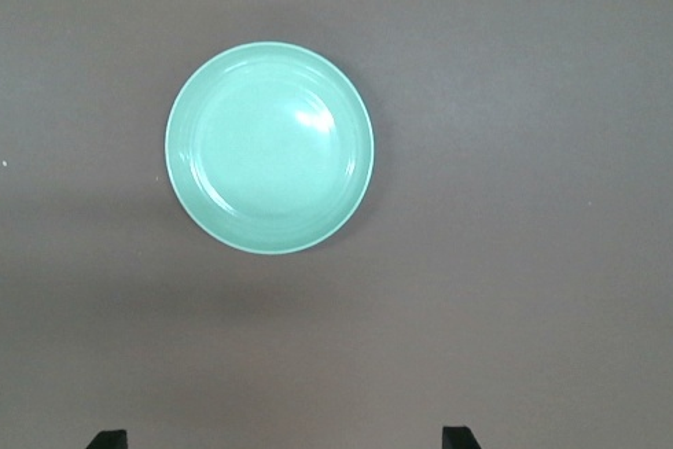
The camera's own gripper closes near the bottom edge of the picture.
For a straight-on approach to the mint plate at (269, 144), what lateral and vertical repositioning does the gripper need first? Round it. Left: 0.04 meters / up: 0.11 meters
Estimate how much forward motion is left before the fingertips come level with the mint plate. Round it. 0.37 meters
